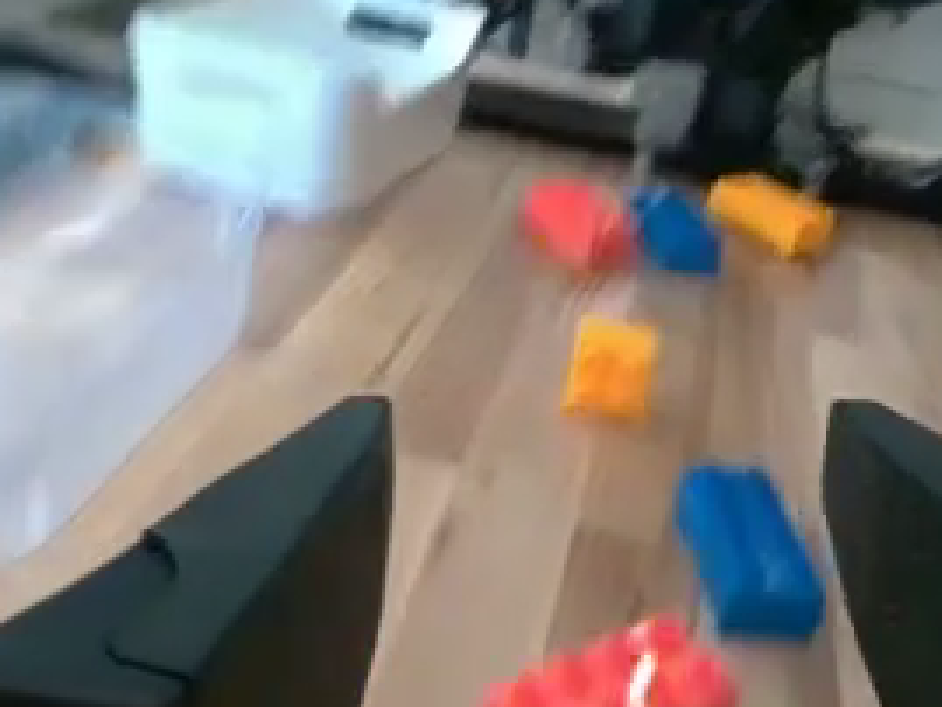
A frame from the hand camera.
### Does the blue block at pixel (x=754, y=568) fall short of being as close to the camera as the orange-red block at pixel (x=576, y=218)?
no

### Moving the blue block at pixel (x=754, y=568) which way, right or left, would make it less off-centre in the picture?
left

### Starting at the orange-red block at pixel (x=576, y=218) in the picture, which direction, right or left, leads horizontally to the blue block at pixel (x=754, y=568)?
right

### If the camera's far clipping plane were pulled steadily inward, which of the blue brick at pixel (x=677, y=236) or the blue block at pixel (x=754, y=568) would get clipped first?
the blue brick

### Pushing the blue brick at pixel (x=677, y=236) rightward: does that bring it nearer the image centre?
no

